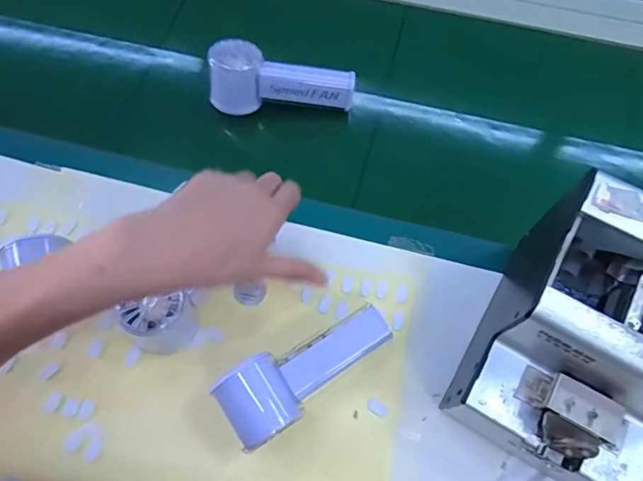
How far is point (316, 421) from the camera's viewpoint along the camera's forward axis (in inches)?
15.72

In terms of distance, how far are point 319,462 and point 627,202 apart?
0.304 metres

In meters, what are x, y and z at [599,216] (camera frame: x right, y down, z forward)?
(0.184, -0.016, 0.312)

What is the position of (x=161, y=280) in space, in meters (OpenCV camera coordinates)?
(-0.098, 0.024, 0.288)

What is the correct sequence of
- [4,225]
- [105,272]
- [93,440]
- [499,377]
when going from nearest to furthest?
[105,272] < [499,377] < [93,440] < [4,225]

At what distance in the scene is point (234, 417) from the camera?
35.5 centimetres

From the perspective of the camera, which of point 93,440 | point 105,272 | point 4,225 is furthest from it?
point 4,225

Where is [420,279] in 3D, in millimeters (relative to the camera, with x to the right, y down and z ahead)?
(93, 36, 438)

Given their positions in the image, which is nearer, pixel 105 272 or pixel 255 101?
pixel 105 272

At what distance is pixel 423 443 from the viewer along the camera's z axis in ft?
1.286

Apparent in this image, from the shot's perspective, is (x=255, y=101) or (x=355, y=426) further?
(x=255, y=101)

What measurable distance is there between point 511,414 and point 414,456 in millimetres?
101

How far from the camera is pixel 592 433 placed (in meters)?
0.302

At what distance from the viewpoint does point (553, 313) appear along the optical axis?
286mm

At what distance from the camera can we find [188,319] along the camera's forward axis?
0.419 meters

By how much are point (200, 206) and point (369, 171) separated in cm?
24.3

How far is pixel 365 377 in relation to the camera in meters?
0.411

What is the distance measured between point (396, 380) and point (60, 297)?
0.888ft

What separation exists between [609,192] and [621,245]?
0.040 m

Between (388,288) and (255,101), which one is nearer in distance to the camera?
(388,288)

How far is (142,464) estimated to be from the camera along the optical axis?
15.14 inches

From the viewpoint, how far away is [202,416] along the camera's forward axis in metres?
0.400

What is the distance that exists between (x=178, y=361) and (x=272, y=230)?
0.532ft
